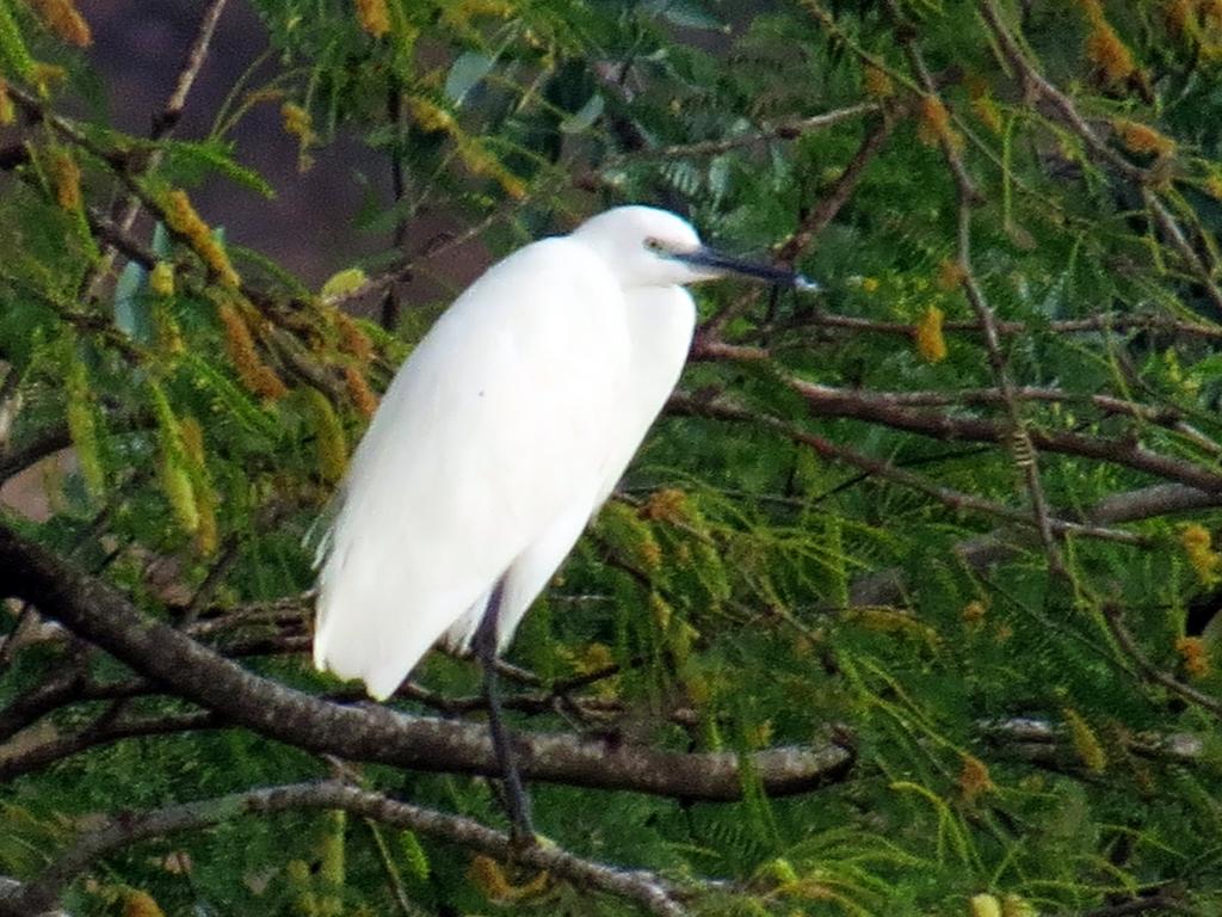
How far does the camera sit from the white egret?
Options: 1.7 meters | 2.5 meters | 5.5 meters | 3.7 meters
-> 2.5 meters
